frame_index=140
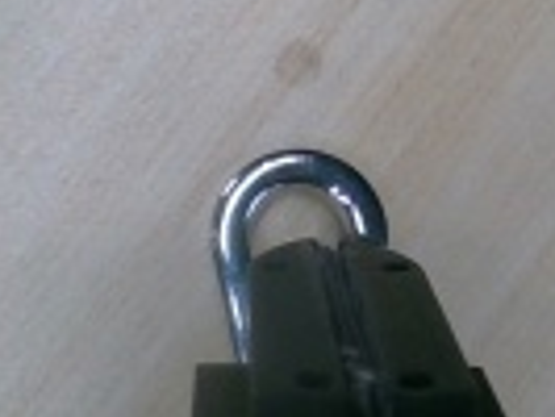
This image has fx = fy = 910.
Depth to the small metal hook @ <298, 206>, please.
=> The small metal hook @ <298, 206> lies at roughly 0.125 metres from the camera.
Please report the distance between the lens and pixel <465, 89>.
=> Along the camera's viewing axis, pixel <465, 89> is 0.129 metres out.
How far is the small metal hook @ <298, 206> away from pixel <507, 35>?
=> The segment joining the small metal hook @ <298, 206> and pixel <507, 35> has a length of 0.038 metres.
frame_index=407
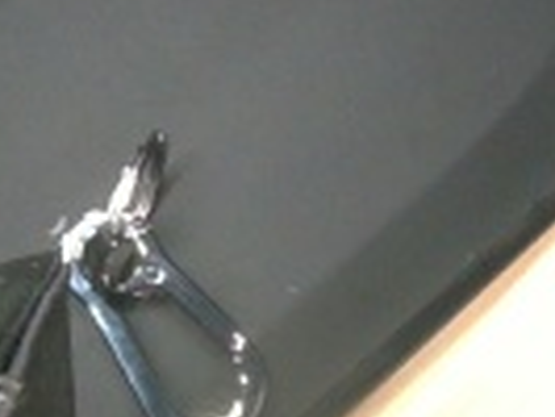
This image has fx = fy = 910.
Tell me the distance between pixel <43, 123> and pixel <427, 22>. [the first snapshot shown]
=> Going straight from pixel <43, 123> to pixel <427, 22> covers 0.055 metres.
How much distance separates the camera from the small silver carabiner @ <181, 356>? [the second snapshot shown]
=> The small silver carabiner @ <181, 356> lies at roughly 0.166 metres from the camera.
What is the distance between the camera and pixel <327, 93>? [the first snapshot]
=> Looking through the camera, pixel <327, 93> is about 0.126 metres away.
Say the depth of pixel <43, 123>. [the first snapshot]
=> As far as I can tell, pixel <43, 123> is 0.122 metres from the camera.
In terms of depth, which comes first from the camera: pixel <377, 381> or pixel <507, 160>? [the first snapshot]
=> Comparing pixel <377, 381> and pixel <507, 160>, the smaller distance from the camera belongs to pixel <377, 381>.
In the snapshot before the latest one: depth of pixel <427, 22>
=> Looking through the camera, pixel <427, 22> is about 0.129 metres away.
